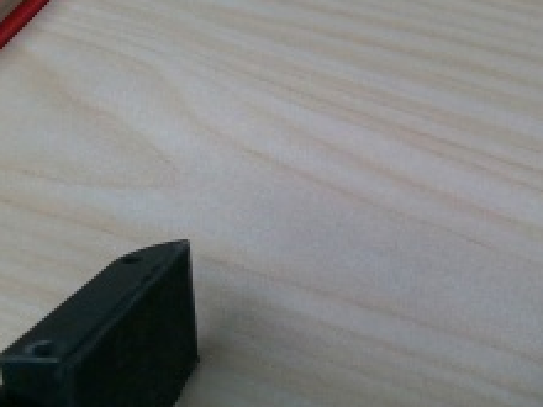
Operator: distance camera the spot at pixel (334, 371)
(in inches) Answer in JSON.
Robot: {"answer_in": 3.8}
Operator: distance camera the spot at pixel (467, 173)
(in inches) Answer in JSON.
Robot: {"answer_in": 4.5}
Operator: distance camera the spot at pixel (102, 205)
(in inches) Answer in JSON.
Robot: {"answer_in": 4.9}
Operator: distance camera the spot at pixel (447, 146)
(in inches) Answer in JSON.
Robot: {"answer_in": 4.7}
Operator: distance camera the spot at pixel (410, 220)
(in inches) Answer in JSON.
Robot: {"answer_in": 4.3}
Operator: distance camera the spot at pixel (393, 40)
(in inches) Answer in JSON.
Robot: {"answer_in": 5.5}
